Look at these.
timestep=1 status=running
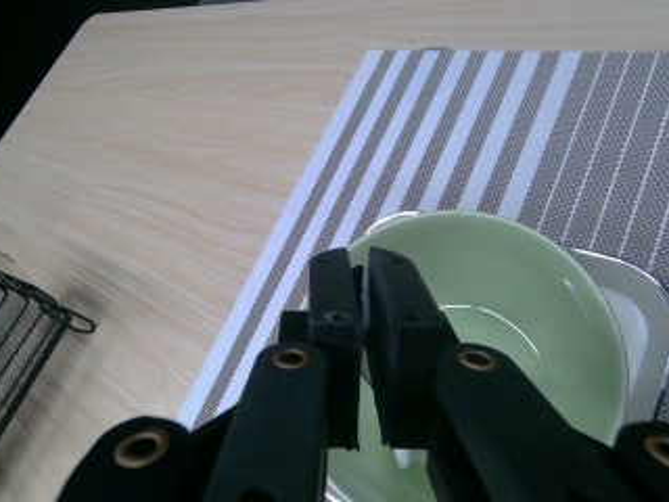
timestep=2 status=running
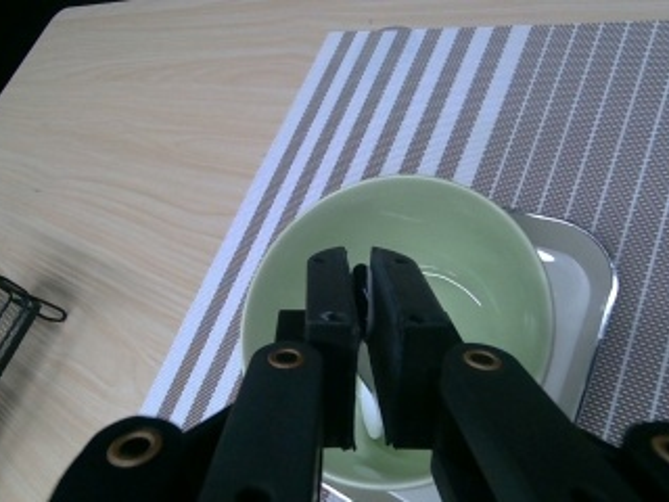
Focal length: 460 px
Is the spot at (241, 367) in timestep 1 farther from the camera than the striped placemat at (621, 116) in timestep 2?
yes
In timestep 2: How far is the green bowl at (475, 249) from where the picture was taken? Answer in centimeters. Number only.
20
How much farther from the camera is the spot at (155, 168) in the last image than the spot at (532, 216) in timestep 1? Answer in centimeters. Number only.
13
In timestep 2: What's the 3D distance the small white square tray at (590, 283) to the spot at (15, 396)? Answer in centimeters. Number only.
40
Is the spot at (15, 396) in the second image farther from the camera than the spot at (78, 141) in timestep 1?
no
